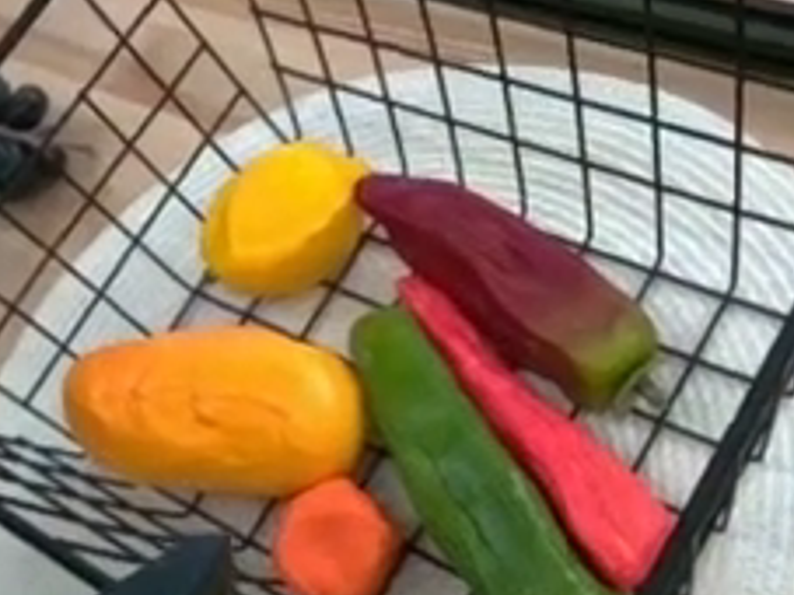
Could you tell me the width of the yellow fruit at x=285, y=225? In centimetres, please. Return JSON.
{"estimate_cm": 6}

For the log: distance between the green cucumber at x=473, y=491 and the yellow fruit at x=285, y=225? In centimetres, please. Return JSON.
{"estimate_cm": 14}

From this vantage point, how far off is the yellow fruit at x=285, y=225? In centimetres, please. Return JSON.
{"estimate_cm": 43}

